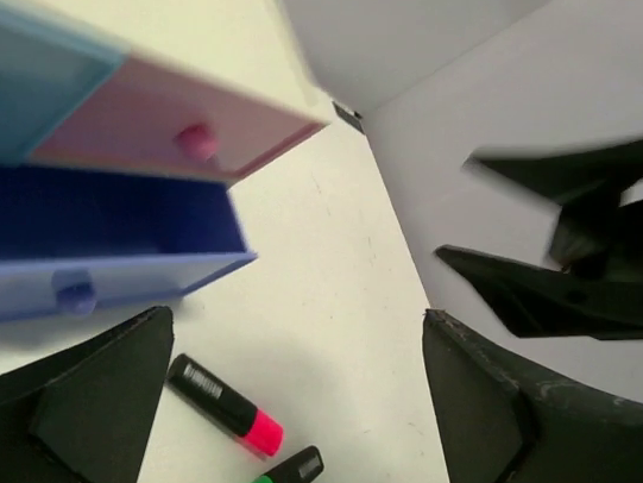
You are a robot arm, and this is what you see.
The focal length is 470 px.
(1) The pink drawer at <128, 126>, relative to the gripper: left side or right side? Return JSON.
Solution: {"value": "left"}
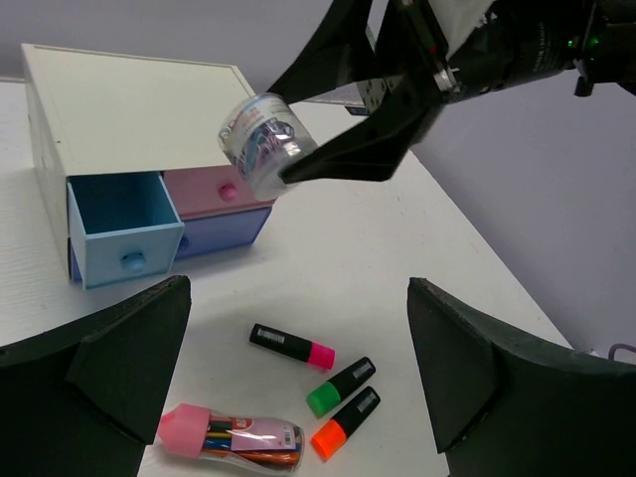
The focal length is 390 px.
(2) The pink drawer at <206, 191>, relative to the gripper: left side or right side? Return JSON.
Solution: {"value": "left"}
